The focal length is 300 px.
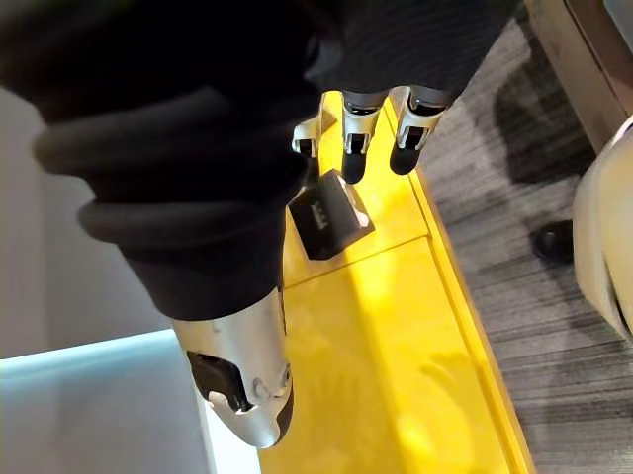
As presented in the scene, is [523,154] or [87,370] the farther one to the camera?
[87,370]

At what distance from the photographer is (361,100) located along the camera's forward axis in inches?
5.03

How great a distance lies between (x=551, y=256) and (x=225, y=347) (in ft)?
1.983

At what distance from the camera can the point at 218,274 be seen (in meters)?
0.063

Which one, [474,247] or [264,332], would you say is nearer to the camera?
[264,332]

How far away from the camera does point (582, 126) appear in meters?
0.486

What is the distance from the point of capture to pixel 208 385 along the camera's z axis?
79 mm

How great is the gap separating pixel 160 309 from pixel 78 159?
0.120 feet

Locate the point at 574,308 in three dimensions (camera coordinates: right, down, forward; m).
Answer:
(0.427, 0.100, 0.478)

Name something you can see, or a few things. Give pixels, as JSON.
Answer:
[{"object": "small black box", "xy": [328, 211]}]

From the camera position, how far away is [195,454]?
2.671 ft

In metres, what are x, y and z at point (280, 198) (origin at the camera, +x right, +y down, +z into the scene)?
(-0.006, -0.010, 0.062)

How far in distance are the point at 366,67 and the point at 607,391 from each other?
644 mm

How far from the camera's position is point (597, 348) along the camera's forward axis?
1.499 feet

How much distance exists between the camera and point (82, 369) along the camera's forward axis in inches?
27.23

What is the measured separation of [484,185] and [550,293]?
0.220m

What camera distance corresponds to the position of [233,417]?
0.084 meters

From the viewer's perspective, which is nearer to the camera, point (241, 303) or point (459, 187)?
point (241, 303)
